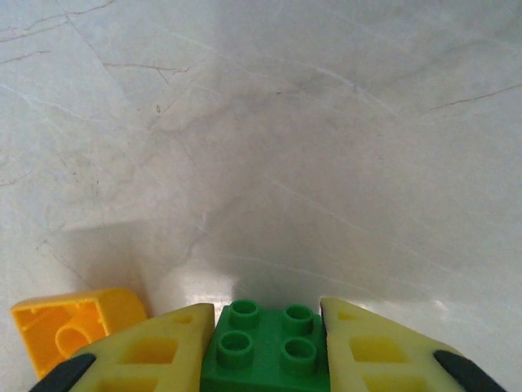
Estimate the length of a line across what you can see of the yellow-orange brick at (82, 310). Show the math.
True size: about 3.5 cm
Endpoints: (24, 343), (123, 288)
Size in pixels = sqrt((123 - 24)^2 + (343 - 288)^2) = 113 px
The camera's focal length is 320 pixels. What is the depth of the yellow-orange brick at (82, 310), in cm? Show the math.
Distance from the camera = focal length * true size / size in pixels = 320 * 3.5 / 113 = 9.9 cm
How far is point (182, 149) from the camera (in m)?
0.100
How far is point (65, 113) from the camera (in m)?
0.103
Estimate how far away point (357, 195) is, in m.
0.095
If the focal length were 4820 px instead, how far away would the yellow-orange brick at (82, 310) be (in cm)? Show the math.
Distance from the camera = focal length * true size / size in pixels = 4820 * 3.5 / 113 = 149.3 cm
